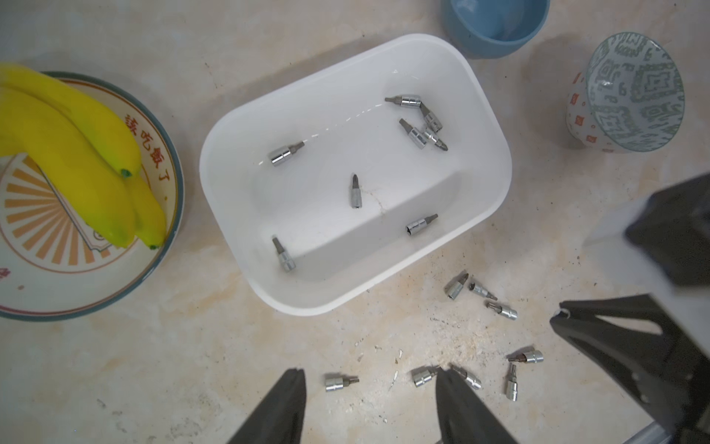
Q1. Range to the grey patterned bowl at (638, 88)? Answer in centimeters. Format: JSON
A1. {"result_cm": 27.6}

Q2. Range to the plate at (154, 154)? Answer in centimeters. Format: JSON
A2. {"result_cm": 23.0}

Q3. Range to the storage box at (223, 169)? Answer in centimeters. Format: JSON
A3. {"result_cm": 21.0}

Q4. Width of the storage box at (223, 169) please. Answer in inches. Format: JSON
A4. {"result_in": 6.4}

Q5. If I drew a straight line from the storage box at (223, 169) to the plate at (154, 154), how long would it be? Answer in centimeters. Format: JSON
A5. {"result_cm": 8.1}

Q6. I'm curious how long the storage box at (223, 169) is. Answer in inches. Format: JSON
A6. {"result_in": 9.5}

